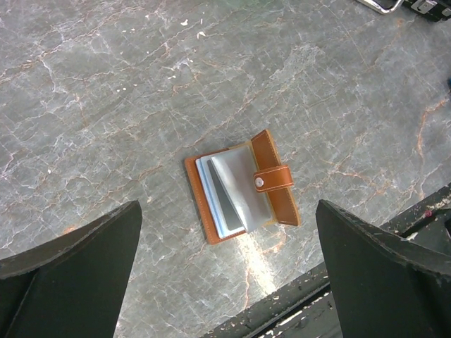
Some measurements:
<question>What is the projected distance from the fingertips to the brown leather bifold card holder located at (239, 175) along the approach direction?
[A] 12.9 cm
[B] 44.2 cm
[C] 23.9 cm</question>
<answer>[A]</answer>
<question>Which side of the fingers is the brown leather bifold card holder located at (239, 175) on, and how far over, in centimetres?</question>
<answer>1.0 cm right</answer>
